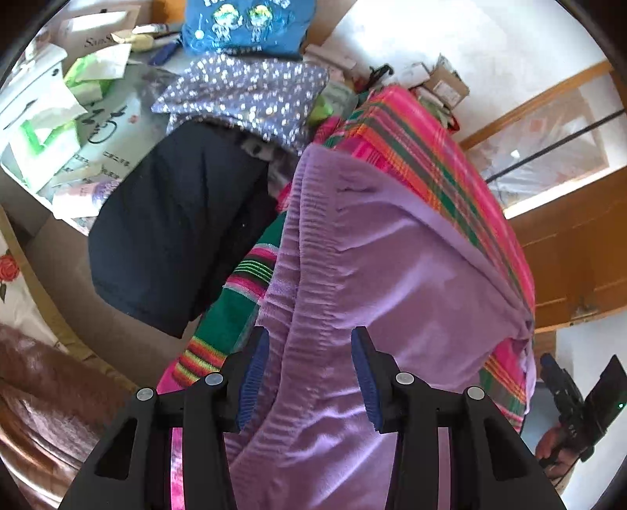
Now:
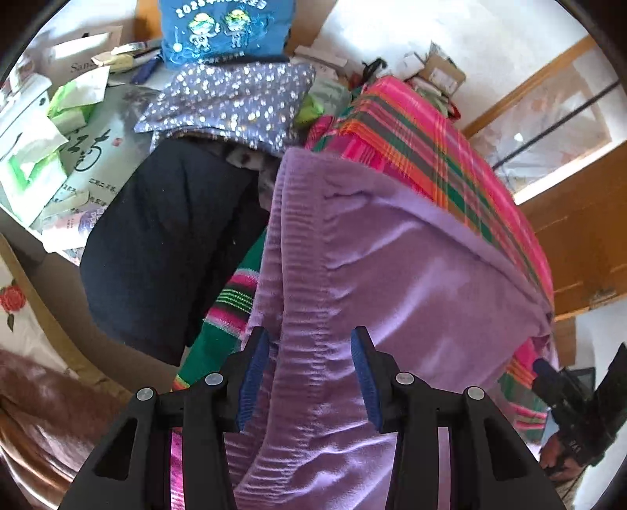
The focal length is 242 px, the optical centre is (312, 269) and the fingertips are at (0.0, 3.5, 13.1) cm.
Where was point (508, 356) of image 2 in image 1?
[486, 351]
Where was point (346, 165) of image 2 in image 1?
[358, 164]
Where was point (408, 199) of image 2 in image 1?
[408, 199]
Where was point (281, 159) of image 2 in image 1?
[290, 153]
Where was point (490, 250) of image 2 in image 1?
[476, 254]
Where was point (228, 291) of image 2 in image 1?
[249, 262]
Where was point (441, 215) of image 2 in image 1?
[435, 217]
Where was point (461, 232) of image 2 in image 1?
[450, 234]
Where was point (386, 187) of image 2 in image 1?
[391, 187]
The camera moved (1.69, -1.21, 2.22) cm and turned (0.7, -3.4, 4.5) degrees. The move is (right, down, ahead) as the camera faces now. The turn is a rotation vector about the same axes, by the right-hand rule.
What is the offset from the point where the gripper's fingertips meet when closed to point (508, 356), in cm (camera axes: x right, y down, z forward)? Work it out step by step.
In image 1: (486, 351)
Lens distortion: too large to triangulate
Depth by eye ~ 20.2 cm
Right of the camera ~ 23.1 cm
Down from the camera ~ 10.2 cm
Offset = (right, down, depth) - fingertips = (23.1, 10.2, 20.2) - (0.0, 3.5, 13.1) = (23.1, 6.7, 7.1) cm
Would the fingertips close on that exact spot? no
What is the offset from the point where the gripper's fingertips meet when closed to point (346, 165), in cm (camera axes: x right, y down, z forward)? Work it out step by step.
In image 1: (358, 164)
Lens distortion: too large to triangulate
Depth by eye ~ 15.2 cm
Right of the camera ~ 2.3 cm
Down from the camera ~ -7.0 cm
Offset = (right, down, depth) - fingertips = (2.3, -7.0, 15.2) - (0.0, 3.5, 13.1) = (2.3, -10.5, 2.1) cm
Would the fingertips close on that exact spot? no
